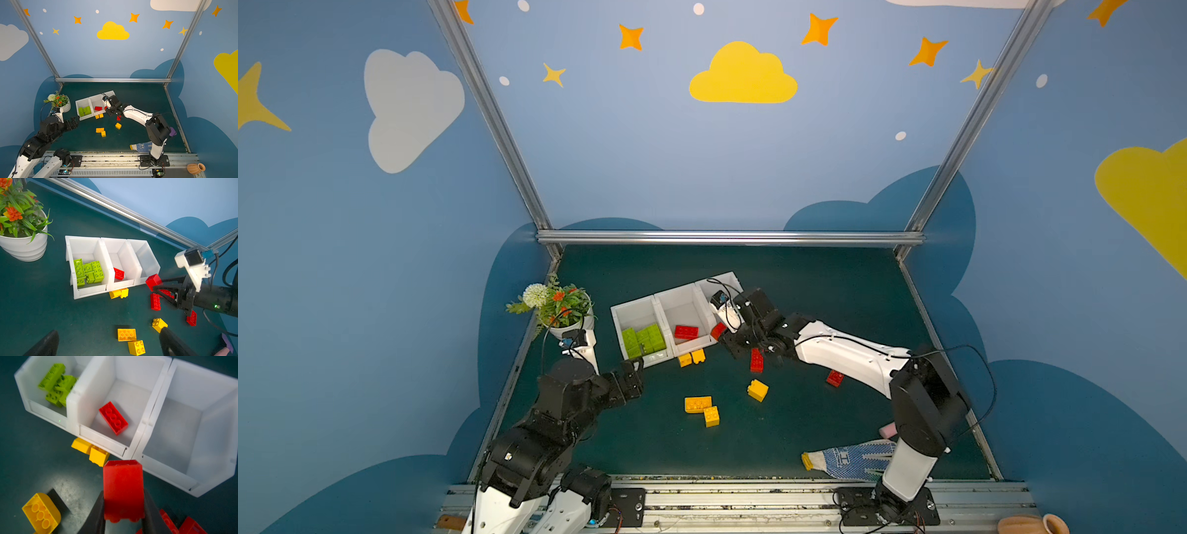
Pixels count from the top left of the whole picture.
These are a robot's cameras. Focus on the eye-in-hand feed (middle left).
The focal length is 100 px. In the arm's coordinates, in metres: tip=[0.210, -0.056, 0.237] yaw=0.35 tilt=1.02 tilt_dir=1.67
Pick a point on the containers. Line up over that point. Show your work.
Containers: at (103, 246)
Spot straight below the gripper: (76, 334)
Error right in the picture ≈ 0.044 m
Error up in the picture ≈ 0.252 m
Picture right, in the arm's axes = (cos(yaw), sin(yaw)) = (cos(0.35), sin(0.35)) = (0.939, 0.343)
Picture up, in the arm's axes = (-sin(yaw), cos(yaw)) = (-0.343, 0.939)
Move = error right × picture right + error up × picture up = 0.044 × (0.939, 0.343) + 0.252 × (-0.343, 0.939) = (-0.045, 0.252) m
New position = tip + move = (0.210, -0.056) + (-0.045, 0.252) = (0.165, 0.196) m
Distance to move = √((-0.045)² + 0.252²) = 0.256 m
Lined up to begin with (within 0.02 m)? 0.256 ≥ 0.02, so no
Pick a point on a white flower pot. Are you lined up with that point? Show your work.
White flower pot: at (19, 246)
Spot straight below the gripper: (76, 334)
Error right in the picture ≈ -0.163 m
Error up in the picture ≈ 0.170 m
Picture right, in the arm's axes = (cos(yaw), sin(yaw)) = (cos(0.35), sin(0.35)) = (0.939, 0.343)
Picture up, in the arm's axes = (-sin(yaw), cos(yaw)) = (-0.343, 0.939)
Move = error right × picture right + error up × picture up = -0.163 × (0.939, 0.343) + 0.170 × (-0.343, 0.939) = (-0.211, 0.104) m
New position = tip + move = (0.210, -0.056) + (-0.211, 0.104) = (-0.001, 0.048) m
Distance to move = √((-0.211)² + 0.104²) = 0.235 m
Lined up (within 0.02 m)? 0.235 ≥ 0.02, so no
